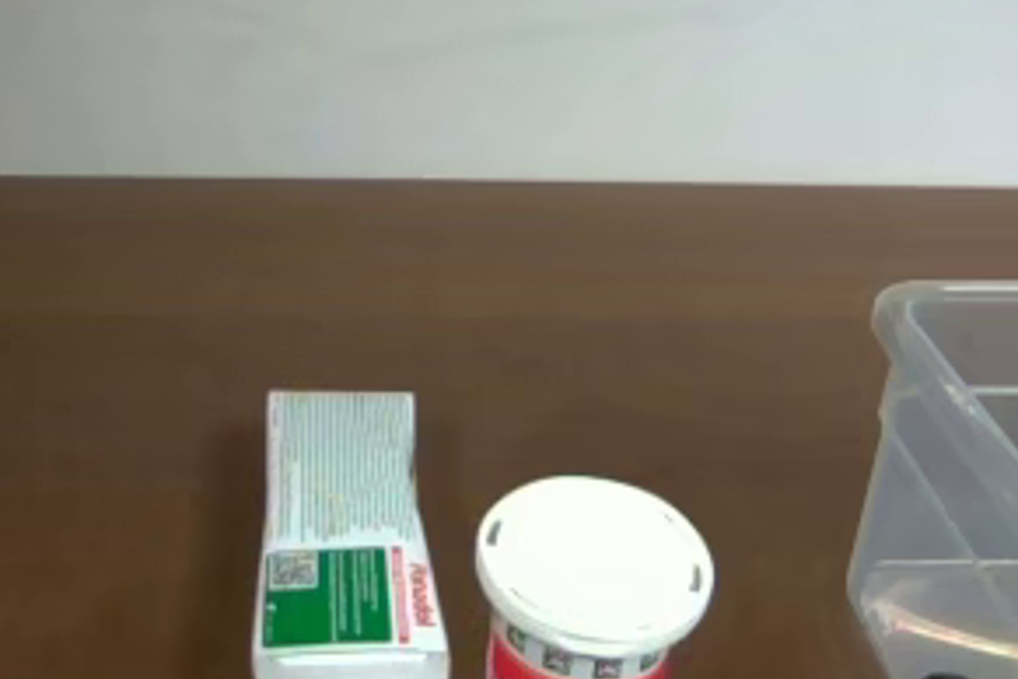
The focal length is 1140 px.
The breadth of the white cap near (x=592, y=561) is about 34 millimetres.
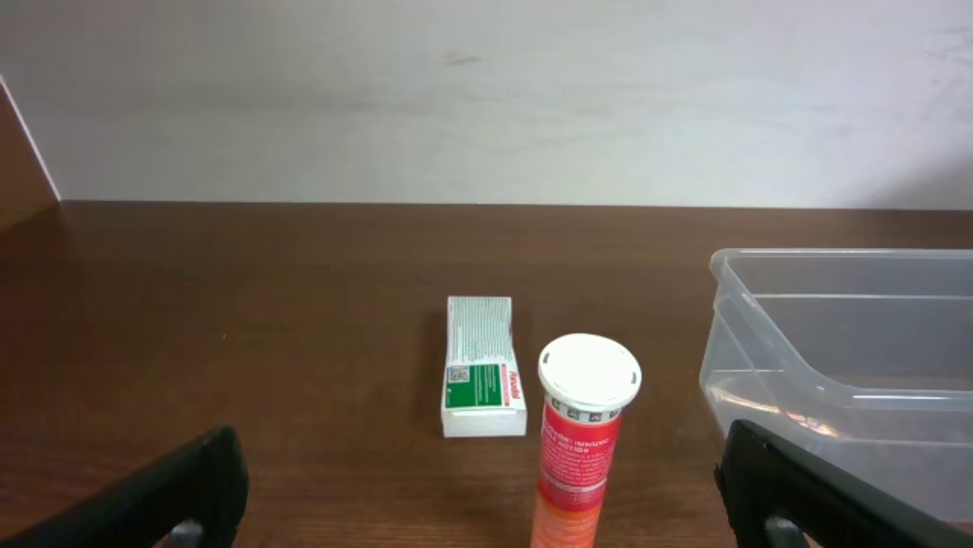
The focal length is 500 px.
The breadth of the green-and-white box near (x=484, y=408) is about 45 millimetres.
